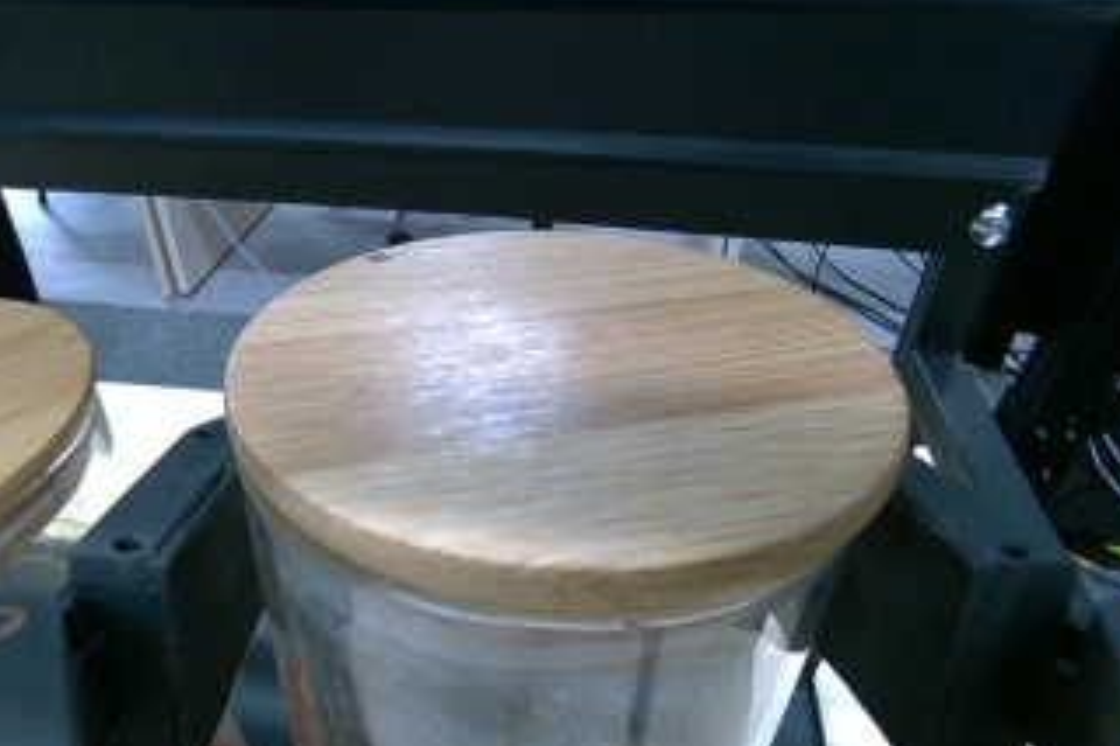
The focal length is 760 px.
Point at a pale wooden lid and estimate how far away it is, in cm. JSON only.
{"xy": [572, 422], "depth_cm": 6.2}
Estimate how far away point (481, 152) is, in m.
0.167
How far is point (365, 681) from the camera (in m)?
0.062
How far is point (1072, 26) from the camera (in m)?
0.130
